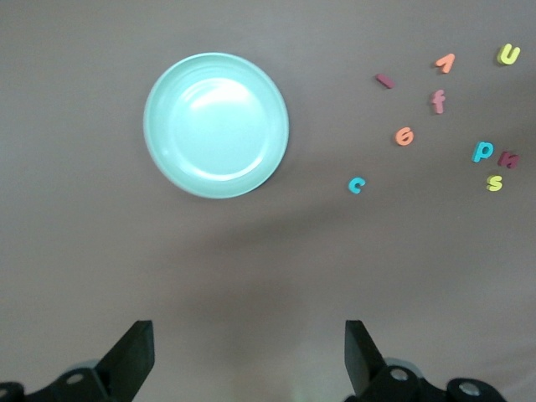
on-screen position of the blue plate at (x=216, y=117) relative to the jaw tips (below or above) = above
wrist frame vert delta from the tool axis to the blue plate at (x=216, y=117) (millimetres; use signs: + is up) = 160
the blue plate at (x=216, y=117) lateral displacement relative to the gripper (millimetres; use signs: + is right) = -67
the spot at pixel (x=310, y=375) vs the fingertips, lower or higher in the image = lower
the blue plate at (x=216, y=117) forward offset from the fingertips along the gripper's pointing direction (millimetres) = 314
